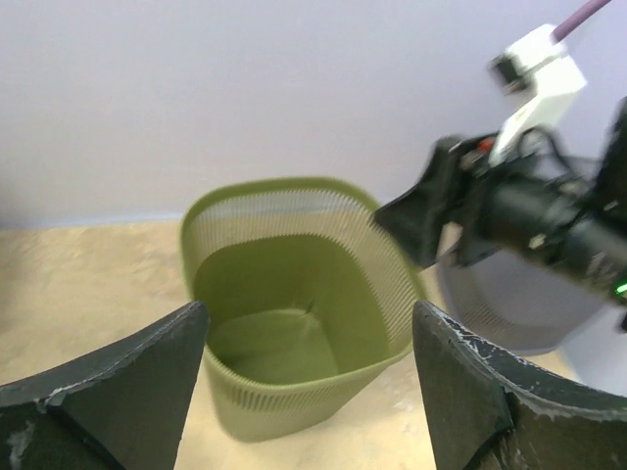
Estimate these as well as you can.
<question>Report the point-to-point distance between the spot at (235,52) and the spot at (460,337). Use inches. Digits only.</question>
<answer>23.7</answer>
<question>I need to know: is the spot at (162,314) over 11 inches from the camera?</question>
<answer>yes</answer>
<question>Of the two, the spot at (235,52) and the spot at (103,285), which one is farther back?</question>
<answer>spot at (103,285)</answer>
<question>Camera distance of the spot at (231,130) in inches? Digits only.</question>
<answer>28.1</answer>
<question>What's nearer the camera in this picture, the spot at (517,55) or the spot at (268,204)?</question>
<answer>spot at (517,55)</answer>
<question>What's the z-distance of the spot at (460,337) from the camera in inches? Digits only.</question>
<answer>4.1</answer>
